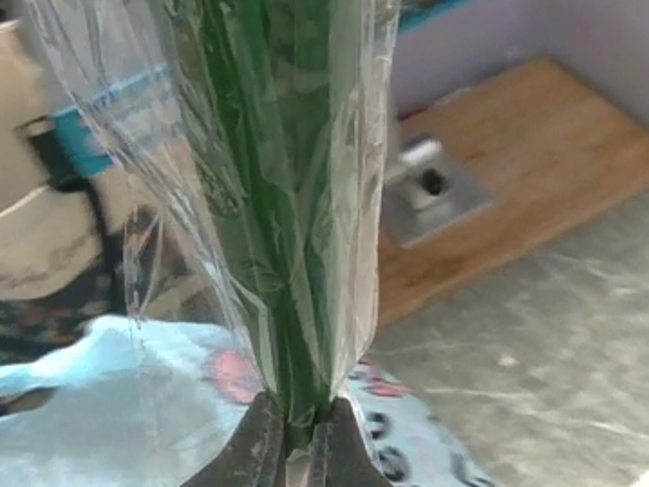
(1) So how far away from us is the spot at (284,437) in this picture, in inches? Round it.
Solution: 5 in
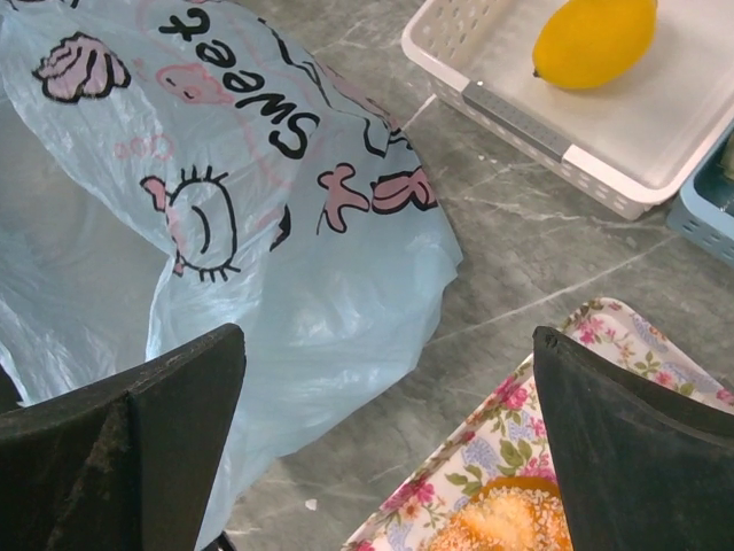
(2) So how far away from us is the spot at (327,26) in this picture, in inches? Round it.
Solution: 18 in
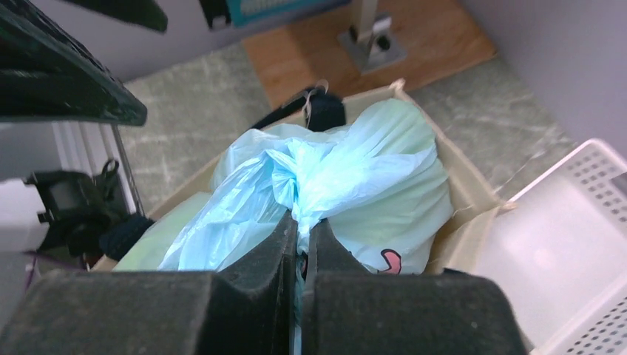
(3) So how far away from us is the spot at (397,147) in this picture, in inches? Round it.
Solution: 7 in
